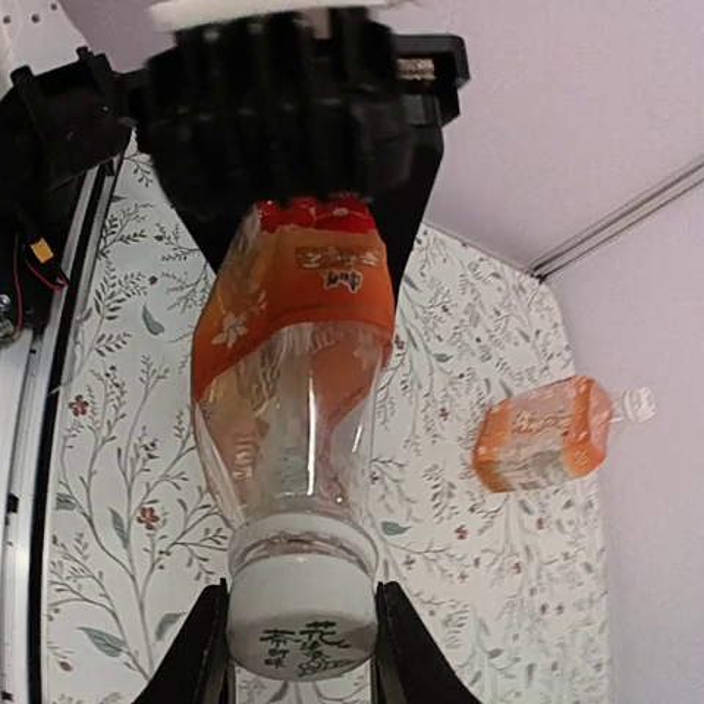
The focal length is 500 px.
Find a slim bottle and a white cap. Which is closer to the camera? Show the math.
Slim bottle: pixel (291, 345), depth ≈ 11.5 cm
White cap: pixel (301, 607), depth ≈ 7.5 cm
Depths: 7.5 < 11.5
Answer: white cap
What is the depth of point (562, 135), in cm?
55.2
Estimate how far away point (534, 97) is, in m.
0.502
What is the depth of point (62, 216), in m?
0.350
